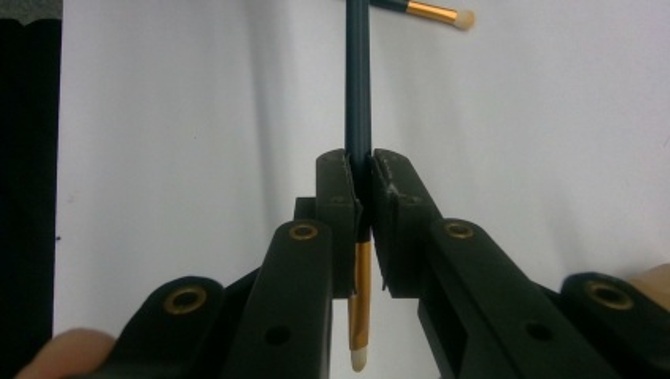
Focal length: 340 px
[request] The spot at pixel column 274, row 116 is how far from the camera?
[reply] ~19.9cm
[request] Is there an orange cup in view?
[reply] No
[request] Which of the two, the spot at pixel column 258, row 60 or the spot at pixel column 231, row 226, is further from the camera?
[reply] The spot at pixel column 258, row 60
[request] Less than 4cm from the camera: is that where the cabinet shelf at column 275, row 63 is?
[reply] Not in this picture
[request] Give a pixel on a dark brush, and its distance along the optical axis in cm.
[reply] column 357, row 95, 11.0cm
